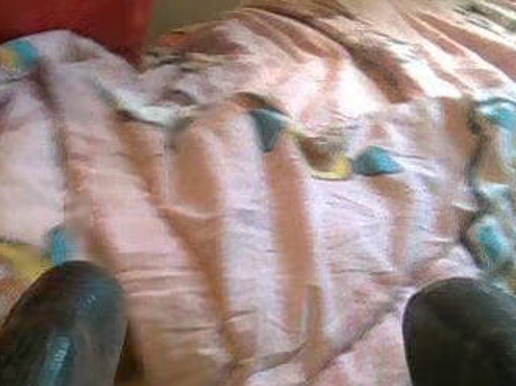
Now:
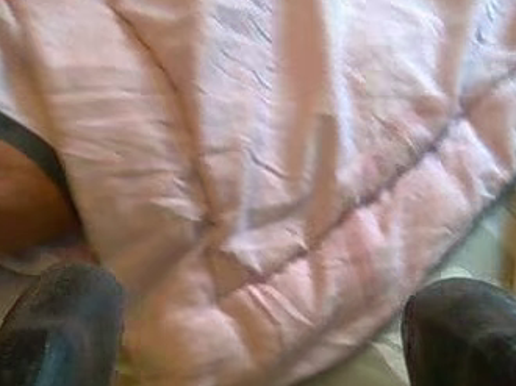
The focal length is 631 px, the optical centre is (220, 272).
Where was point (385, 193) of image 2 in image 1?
[359, 342]
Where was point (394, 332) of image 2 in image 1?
out of view
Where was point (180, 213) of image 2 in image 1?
[214, 359]
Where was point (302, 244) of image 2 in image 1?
[302, 381]
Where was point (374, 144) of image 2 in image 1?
[348, 307]
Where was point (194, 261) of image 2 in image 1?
out of view
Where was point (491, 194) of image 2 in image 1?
hidden
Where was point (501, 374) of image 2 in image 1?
on the gripper
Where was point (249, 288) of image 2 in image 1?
out of view
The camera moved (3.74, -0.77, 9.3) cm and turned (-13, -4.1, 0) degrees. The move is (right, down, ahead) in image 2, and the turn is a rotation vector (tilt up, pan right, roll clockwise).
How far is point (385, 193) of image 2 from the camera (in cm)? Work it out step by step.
Match in image 1: (359, 342)
Lens distortion: small
Without the rotation = (359, 342) rotated by (13, 4.1, 0) degrees = (407, 198)
Disparity in x = 407 - 385 = 22 px
Pixels from centre = 407 - 220 = 187 px
Depth = (focal length × move right - pixels from centre × move ahead) / disparity = (631 × 3.74 - 187 × 9.3) / 22 = (2359.94 - 1739.1) / 22 = 620.84 / 22 = 28.2 cm
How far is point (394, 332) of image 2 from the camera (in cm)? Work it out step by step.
Match in image 1: out of view, so can't triangulate
Depth by eye ≈ 27.4 cm
